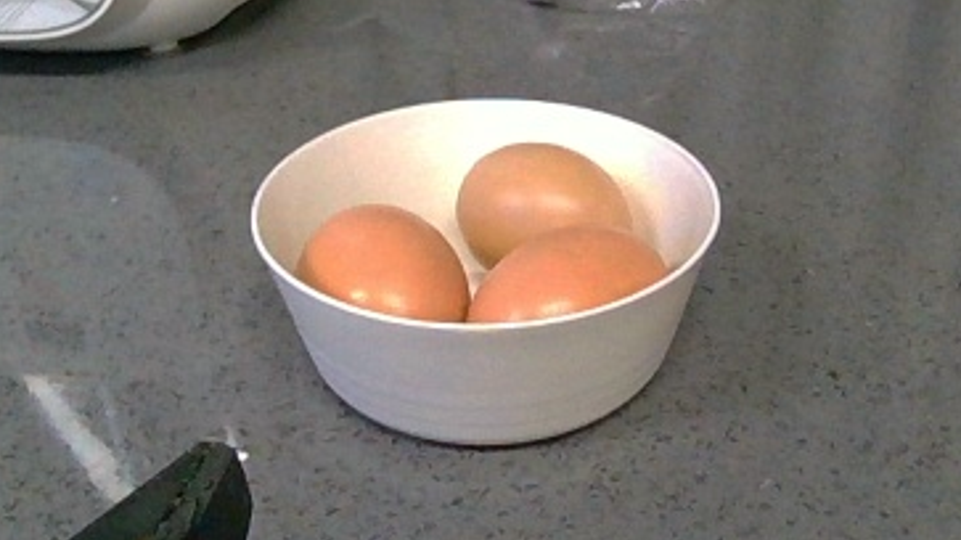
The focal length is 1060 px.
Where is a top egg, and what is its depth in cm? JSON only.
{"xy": [525, 189], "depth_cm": 28.6}
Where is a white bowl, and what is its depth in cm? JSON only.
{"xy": [454, 385], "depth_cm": 23.2}
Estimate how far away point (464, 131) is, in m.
0.315
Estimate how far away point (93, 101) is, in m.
0.430
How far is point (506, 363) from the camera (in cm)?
22.7
